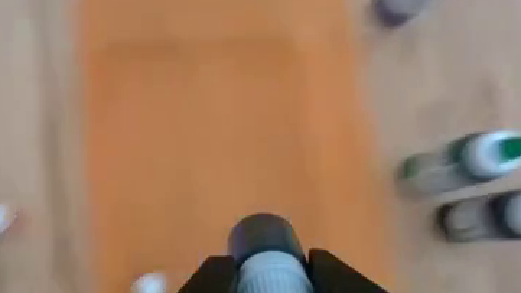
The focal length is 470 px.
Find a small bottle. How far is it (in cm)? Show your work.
Pixel: (518, 214)
Opposite edges: (512, 191), (514, 239)
Size in pixels = √((514 − 512)² + (239 − 191)²) = 48 px
Real size ≈ 3.2 cm
Depth = focal length × real size / size in pixels = 470 × 3.2 / 48 = 31.3 cm
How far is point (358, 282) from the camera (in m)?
0.09
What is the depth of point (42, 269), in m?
0.32
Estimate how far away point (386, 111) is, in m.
0.39
